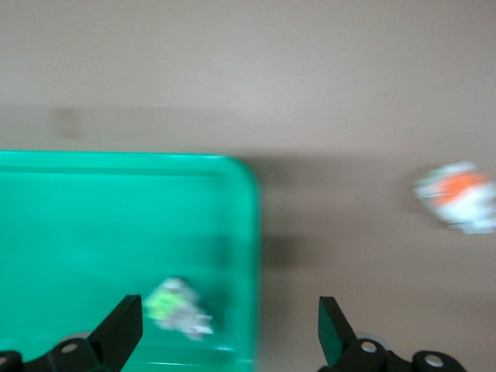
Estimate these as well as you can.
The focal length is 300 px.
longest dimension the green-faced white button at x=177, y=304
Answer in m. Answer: 0.076 metres
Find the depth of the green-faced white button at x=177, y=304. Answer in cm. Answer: 31.2 centimetres
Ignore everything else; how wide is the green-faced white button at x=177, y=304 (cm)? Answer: 4.7 centimetres
